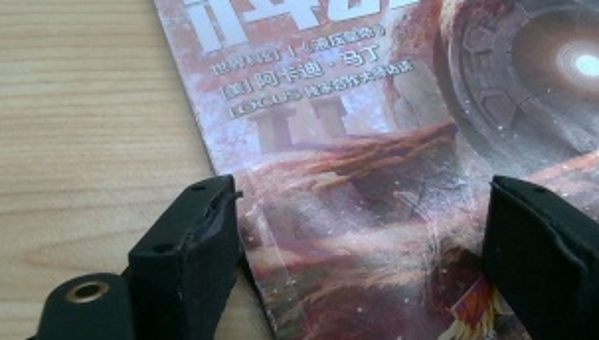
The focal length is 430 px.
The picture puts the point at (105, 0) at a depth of 15.8 centimetres.
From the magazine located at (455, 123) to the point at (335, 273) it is 5.2 centimetres.
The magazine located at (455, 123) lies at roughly 11.1 centimetres from the camera.
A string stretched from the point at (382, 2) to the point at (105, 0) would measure 9.8 centimetres.
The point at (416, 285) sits 9.0 centimetres from the camera.
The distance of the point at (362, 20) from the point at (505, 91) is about 4.8 centimetres.
